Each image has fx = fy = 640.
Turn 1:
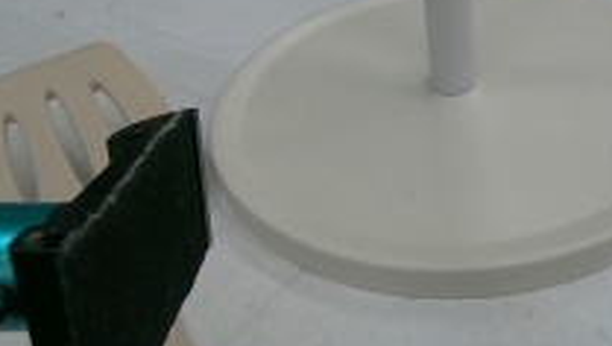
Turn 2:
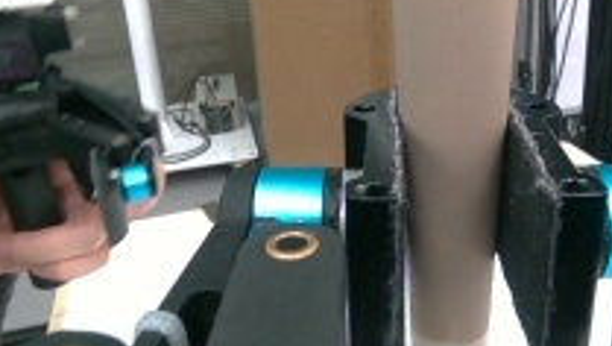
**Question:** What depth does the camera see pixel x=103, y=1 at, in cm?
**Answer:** 258.4

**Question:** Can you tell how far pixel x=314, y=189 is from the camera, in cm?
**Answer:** 8.5

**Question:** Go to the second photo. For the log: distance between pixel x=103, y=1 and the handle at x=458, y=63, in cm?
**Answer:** 271.2

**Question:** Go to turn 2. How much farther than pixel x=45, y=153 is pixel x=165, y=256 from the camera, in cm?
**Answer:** 30.7

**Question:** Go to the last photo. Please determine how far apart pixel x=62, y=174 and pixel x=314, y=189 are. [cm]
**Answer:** 29.0

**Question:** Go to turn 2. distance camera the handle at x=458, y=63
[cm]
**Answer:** 8.5

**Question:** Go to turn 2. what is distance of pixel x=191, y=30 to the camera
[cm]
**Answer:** 266.2

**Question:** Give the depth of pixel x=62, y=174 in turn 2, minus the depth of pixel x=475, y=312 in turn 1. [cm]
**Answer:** 15.7

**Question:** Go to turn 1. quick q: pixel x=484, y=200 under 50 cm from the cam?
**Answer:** Yes

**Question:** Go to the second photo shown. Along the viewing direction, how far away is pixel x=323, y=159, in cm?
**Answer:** 209.2

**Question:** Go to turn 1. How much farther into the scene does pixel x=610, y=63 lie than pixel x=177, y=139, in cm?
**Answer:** 16.0

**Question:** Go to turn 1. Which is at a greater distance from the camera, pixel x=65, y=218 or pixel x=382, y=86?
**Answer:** pixel x=382, y=86

